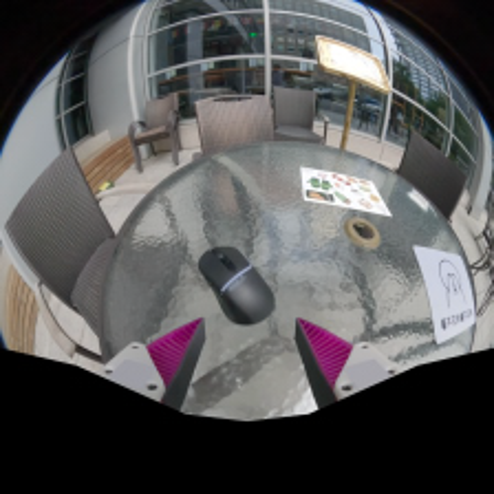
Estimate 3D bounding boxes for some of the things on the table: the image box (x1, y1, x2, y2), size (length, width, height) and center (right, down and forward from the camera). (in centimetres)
black computer mouse: [198, 247, 276, 324]; [10.6, 5.5, 3.9]; [-1.7, 4.4, 22.7] cm

